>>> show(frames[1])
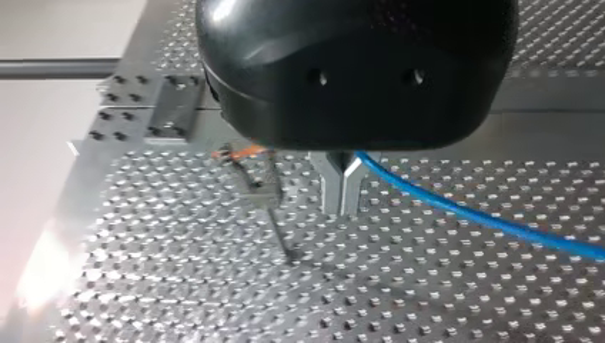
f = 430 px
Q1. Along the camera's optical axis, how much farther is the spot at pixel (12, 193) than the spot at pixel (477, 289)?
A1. 100.0 centimetres

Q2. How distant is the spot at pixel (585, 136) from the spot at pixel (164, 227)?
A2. 43.2 centimetres

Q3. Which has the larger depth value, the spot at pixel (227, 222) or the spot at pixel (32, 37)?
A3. The spot at pixel (32, 37)

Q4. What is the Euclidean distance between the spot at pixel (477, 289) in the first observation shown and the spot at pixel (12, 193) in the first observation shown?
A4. 146.7 centimetres

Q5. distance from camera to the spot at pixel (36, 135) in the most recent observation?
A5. 149.0 centimetres

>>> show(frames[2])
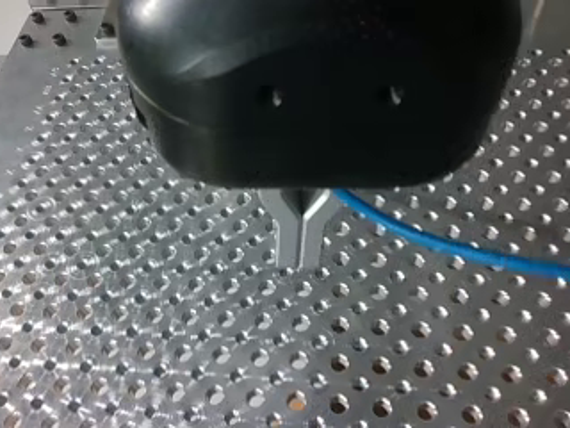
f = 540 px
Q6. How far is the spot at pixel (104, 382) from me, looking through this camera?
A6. 27.1 centimetres

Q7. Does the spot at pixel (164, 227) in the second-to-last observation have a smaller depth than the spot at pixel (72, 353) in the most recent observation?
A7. No

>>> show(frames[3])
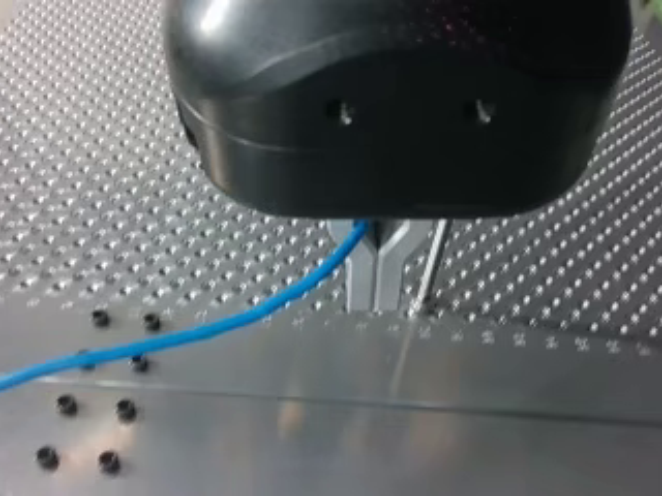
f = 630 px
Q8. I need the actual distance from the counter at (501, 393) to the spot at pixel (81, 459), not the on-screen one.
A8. 23.0 centimetres

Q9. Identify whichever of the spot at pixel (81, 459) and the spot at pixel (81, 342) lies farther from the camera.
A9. The spot at pixel (81, 342)

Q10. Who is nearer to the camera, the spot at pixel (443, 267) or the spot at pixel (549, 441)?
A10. The spot at pixel (549, 441)

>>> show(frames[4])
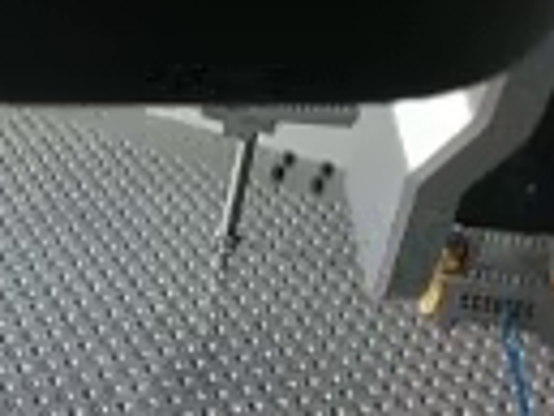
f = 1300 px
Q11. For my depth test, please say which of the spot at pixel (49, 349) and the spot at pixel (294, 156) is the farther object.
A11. The spot at pixel (294, 156)

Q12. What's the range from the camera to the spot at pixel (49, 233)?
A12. 82.6 centimetres

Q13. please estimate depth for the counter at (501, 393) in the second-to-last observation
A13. 36.3 centimetres

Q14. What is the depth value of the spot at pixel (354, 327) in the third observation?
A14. 38.9 centimetres

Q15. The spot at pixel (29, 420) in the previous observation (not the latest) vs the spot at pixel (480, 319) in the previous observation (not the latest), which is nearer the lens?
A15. The spot at pixel (29, 420) in the previous observation (not the latest)

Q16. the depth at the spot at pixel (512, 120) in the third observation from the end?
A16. 35.3 centimetres

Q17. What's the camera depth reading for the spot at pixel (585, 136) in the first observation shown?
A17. 43.8 centimetres

